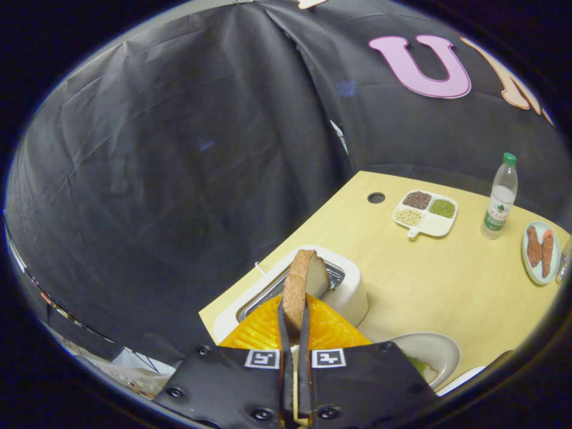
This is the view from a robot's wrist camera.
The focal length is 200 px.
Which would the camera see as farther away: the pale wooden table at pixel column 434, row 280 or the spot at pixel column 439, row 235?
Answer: spot at pixel column 439, row 235
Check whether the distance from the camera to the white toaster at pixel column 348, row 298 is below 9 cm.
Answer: Nope.
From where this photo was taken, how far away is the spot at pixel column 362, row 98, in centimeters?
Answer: 54.9
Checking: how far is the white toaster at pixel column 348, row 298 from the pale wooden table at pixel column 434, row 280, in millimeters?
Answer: 238
